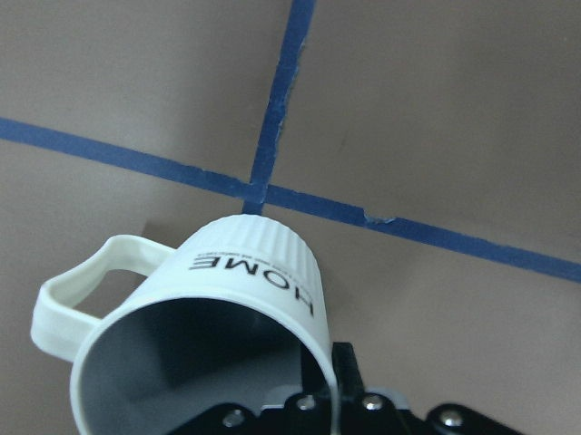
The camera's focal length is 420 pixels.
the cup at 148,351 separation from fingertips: 7.1 cm
